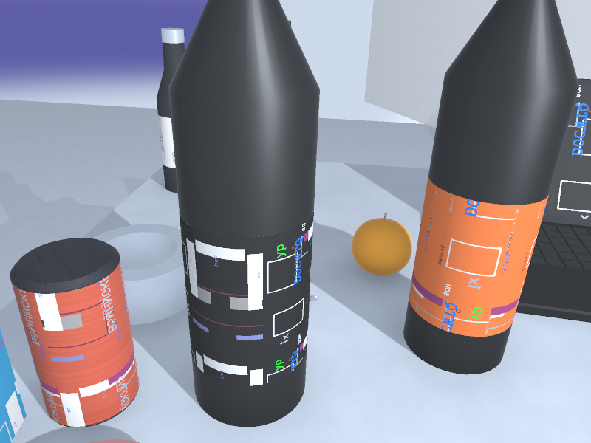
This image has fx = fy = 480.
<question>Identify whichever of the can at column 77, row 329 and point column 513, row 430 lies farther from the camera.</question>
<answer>point column 513, row 430</answer>
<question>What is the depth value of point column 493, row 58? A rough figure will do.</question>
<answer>305 mm</answer>
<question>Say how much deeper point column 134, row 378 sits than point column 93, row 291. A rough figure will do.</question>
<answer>58 mm</answer>
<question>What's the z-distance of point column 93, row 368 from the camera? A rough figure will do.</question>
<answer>318 mm</answer>
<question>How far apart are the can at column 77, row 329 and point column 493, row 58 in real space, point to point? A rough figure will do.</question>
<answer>315 mm</answer>
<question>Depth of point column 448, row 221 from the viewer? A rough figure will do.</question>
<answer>354 mm</answer>
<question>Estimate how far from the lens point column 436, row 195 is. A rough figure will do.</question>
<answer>359 mm</answer>
